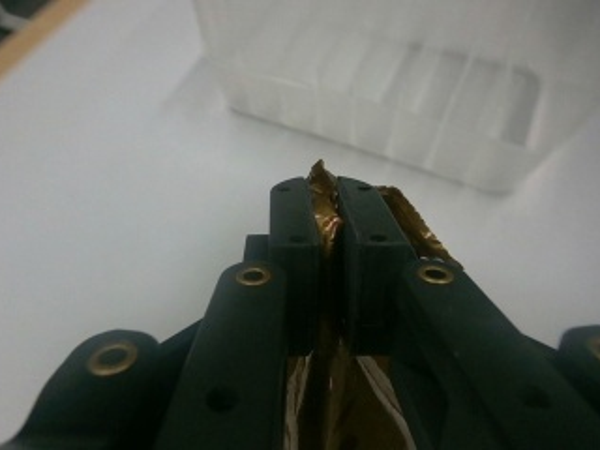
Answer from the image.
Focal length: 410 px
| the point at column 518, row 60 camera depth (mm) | 315 |
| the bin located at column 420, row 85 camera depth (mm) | 308 |
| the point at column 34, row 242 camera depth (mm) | 252 |
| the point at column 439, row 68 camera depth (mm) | 316 |
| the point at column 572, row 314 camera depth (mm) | 217 |
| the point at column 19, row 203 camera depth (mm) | 268 |
